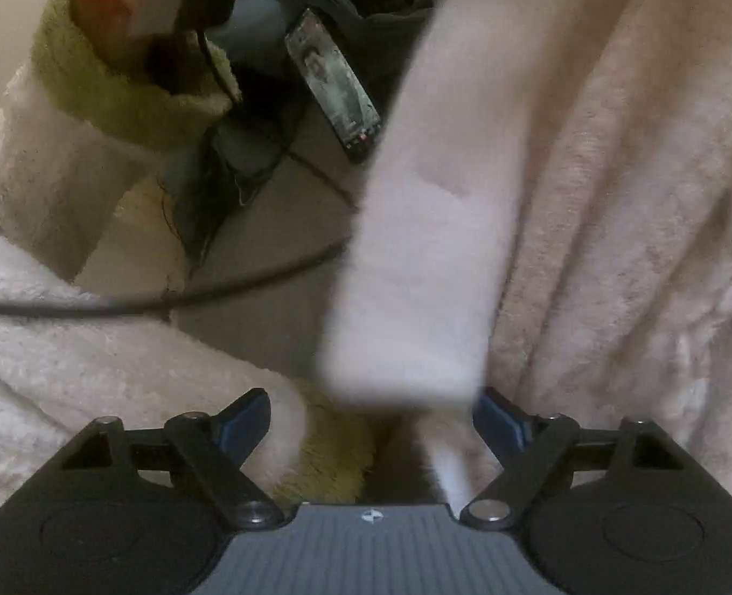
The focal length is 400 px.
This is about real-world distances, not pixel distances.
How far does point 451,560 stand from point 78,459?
0.084 meters

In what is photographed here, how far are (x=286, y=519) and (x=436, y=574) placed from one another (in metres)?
0.027

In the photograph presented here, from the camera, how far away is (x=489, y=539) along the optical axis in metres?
0.052

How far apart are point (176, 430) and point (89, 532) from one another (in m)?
0.042

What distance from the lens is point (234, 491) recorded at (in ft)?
0.213

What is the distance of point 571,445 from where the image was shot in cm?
8.0

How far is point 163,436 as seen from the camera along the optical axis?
0.085 meters

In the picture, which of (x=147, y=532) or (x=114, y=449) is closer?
(x=147, y=532)

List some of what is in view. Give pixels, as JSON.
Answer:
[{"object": "phone", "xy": [333, 86]}, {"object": "cable", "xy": [160, 301]}, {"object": "sweater", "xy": [419, 264]}]

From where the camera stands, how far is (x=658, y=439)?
0.239 ft

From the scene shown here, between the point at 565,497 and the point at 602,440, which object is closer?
the point at 565,497

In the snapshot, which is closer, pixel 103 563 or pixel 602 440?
pixel 103 563

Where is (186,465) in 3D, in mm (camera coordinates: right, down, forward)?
(-38, 35, 74)

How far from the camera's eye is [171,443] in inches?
3.22

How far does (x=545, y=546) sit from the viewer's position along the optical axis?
48 millimetres

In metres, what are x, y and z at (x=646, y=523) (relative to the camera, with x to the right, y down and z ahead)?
(0.046, 0.038, 0.047)

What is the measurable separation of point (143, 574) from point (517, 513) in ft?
0.199

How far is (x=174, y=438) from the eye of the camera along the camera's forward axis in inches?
3.24
